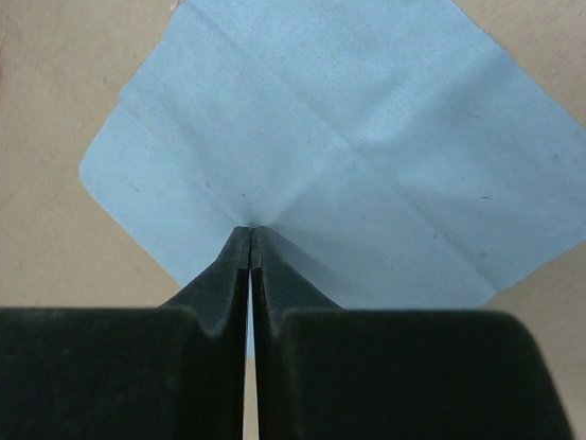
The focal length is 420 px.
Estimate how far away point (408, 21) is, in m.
0.12
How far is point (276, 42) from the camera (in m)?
0.13
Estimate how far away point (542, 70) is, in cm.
10.9
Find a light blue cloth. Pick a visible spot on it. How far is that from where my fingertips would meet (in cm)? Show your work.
Where the fingertips would meet: pixel (250, 235), depth ≈ 15.0 cm
Light blue cloth: pixel (318, 100), depth ≈ 13.2 cm
Ahead = object depth - fingertip depth = 13.2 - 15.0 = -1.8 cm
Right of the fingertips ≈ 2.2 cm
Down from the fingertips ≈ -4.5 cm
Distance = sqrt(ahead^2 + right^2 + down^2) = sqrt((-1.8)^2 + 2.2^2 + (-4.5)^2) = 5.3 cm
